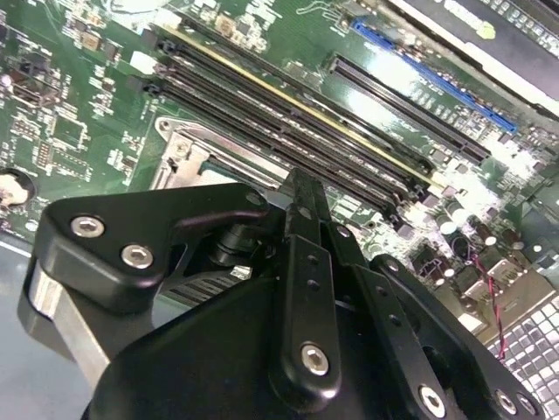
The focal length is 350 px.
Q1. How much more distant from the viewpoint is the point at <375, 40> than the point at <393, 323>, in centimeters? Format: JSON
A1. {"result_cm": 6.5}

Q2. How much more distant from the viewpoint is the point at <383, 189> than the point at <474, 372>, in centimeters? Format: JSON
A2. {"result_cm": 10.3}

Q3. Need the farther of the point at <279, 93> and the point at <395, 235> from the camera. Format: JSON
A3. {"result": "point at <395, 235>"}

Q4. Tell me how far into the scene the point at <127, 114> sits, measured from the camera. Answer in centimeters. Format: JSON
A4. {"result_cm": 17.9}

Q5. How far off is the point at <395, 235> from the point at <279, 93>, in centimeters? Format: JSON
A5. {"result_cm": 10.7}

